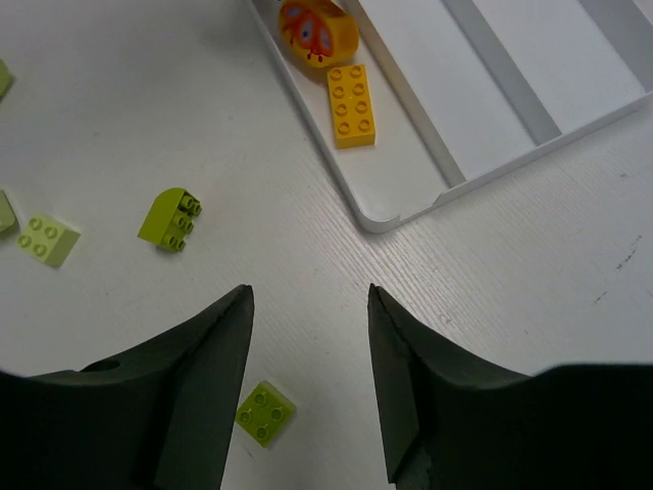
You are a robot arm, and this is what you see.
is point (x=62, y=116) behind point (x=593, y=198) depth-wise yes
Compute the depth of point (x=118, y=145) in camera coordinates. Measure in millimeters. 351 mm or so.
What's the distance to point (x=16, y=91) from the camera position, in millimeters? It's 370 mm away.
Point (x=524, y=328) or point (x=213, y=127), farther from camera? Point (x=213, y=127) is deeper.
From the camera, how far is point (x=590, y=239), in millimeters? That's 307 mm.
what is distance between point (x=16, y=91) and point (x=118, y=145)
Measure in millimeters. It's about 121 mm.
